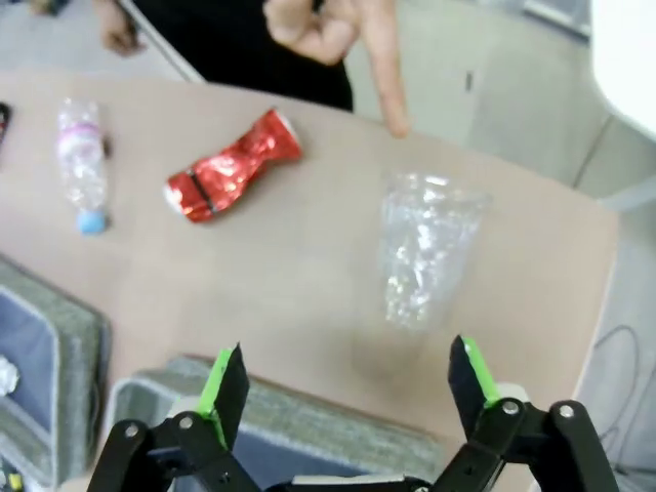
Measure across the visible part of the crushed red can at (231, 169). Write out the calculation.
Physical span ≈ 12.4 cm
Edge pixels: (174, 209), (293, 128)
Apparent span = sqrt((293 - 174)^2 + (209 - 128)^2) = 144 px
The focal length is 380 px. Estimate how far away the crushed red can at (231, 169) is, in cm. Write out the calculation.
Distance from the camera = focal length * physical span / apparent span = 380 * 12.4 / 144 = 32.7 cm
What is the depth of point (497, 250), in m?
0.313
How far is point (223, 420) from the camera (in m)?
0.110
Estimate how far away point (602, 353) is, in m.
1.044
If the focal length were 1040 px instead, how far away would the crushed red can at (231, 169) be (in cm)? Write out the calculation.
Distance from the camera = focal length * physical span / apparent span = 1040 * 12.4 / 144 = 89.6 cm
